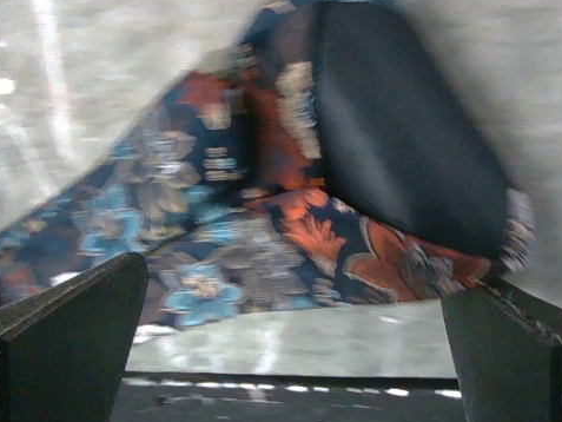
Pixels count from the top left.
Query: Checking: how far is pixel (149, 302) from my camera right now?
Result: 19.5 cm.
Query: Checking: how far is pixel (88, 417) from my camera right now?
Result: 11.5 cm.
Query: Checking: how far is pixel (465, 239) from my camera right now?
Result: 11.2 cm.
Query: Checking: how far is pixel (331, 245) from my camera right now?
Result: 13.3 cm.
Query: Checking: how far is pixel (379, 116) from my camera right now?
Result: 11.3 cm.
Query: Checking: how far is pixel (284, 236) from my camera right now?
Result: 14.4 cm.
